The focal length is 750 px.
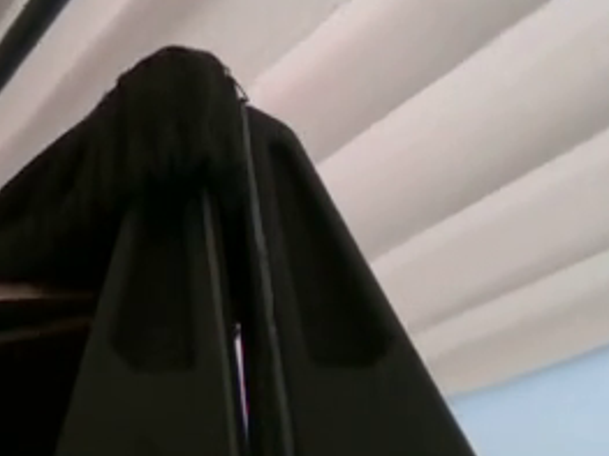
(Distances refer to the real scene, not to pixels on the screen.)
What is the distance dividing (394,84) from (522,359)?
2.140ft

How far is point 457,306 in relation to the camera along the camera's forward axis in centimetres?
111.4

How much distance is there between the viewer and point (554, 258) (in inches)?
39.82

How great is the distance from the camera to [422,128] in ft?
2.644

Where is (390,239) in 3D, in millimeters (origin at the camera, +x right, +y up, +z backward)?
(102, -13, -978)

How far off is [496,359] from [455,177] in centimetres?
47.0

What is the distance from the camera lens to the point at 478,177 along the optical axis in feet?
2.872

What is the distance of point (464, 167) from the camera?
864 mm

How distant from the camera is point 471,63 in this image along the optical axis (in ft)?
2.394

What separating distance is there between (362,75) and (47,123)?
345 mm

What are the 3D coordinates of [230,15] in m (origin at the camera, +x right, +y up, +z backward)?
(-0.067, 0.195, -0.674)

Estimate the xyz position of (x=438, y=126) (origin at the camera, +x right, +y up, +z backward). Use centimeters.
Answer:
(13.4, 10.6, -80.3)

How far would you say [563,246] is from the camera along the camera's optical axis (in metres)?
0.991

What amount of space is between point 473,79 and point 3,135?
506mm

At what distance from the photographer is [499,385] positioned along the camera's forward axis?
4.424ft

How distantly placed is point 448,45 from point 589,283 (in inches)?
19.14

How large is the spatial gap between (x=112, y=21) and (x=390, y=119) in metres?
0.300

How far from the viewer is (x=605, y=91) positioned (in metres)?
0.765
